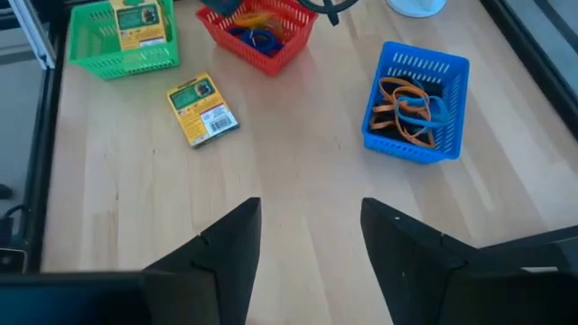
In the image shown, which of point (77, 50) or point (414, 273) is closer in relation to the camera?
point (414, 273)

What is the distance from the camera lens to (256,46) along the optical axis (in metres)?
0.451

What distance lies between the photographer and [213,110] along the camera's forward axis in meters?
0.420

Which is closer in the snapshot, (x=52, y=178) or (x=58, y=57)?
(x=52, y=178)

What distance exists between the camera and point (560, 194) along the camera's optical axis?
36.7cm

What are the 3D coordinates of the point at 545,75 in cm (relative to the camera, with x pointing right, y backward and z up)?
(37.3, -42.0, 12.4)

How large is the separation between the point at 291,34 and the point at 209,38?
0.447 ft

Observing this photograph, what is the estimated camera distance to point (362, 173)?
15.21 inches

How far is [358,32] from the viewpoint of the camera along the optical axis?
0.483m

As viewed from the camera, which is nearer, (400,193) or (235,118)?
(400,193)

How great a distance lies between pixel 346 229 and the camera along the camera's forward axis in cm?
35.8

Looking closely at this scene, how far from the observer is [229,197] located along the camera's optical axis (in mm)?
380

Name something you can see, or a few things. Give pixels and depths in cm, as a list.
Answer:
- green tray (95,37): 47.3 cm
- blue tray (417,101): 37.5 cm

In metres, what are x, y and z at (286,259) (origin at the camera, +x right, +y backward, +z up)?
(-0.001, -0.347, -0.117)

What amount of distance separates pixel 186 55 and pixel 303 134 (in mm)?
239

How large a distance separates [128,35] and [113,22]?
0.170 ft

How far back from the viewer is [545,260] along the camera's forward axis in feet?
1.096

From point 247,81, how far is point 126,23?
8.36 inches
